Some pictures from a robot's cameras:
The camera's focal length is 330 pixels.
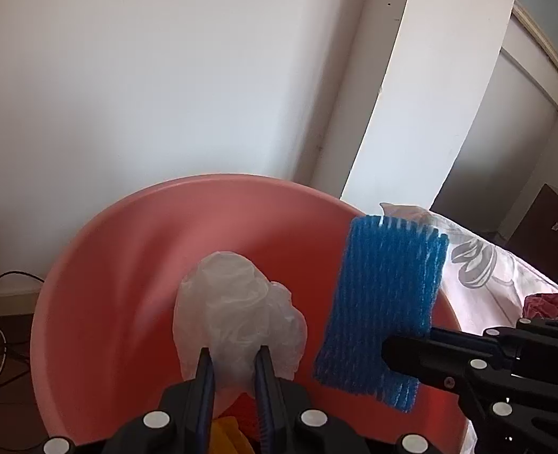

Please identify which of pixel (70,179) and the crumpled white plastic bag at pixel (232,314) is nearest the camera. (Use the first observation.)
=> the crumpled white plastic bag at pixel (232,314)
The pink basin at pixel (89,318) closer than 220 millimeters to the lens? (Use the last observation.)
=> yes
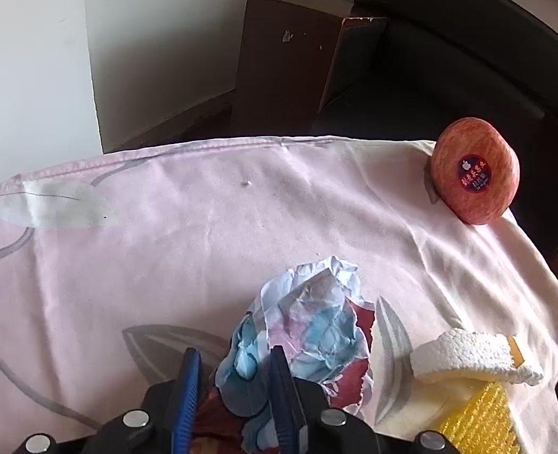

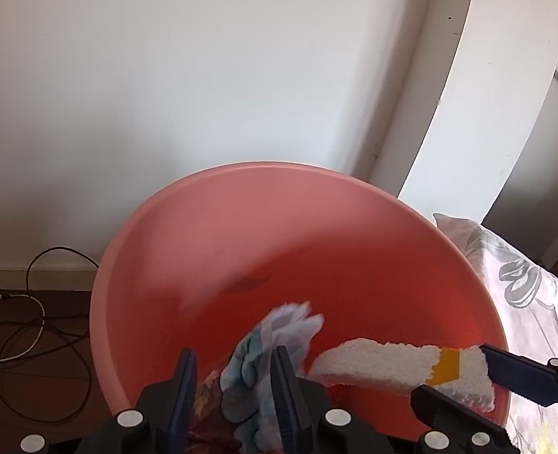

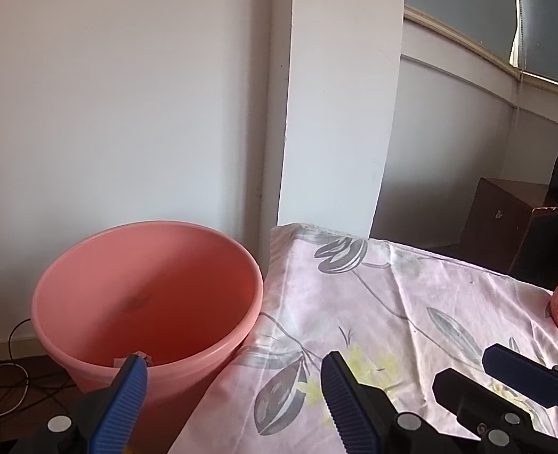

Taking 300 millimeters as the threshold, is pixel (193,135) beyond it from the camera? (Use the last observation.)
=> yes
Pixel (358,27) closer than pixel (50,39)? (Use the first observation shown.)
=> no
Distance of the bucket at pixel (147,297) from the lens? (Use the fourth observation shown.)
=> 401 millimeters
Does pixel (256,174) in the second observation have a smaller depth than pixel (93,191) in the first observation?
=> yes
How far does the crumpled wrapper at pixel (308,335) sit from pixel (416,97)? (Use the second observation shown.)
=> 929 millimeters
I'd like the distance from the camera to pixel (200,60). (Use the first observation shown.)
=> 447 millimeters
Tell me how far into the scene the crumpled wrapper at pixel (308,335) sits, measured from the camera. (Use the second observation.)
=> 124 millimeters
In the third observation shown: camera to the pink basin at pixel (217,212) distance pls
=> 215 millimeters
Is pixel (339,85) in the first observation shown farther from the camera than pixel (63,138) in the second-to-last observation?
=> yes
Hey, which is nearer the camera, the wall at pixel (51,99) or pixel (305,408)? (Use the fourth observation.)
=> pixel (305,408)
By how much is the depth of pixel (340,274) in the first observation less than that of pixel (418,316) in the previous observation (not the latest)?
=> 59 millimeters
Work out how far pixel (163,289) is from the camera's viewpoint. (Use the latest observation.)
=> 403 millimeters
